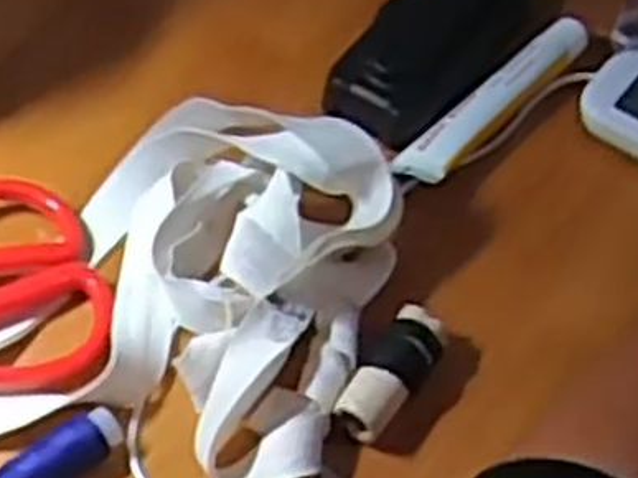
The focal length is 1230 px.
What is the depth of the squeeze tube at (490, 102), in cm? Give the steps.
Edge pixels: (403, 181), (585, 27)
Actual size ≈ 10.3 cm
Size in pixels = √((585 − 403)² + (181 − 27)²) = 238 px
Distance from the camera = focal length × actual size / size in pixels = 1230 × 10.3 / 238 = 53.2 cm
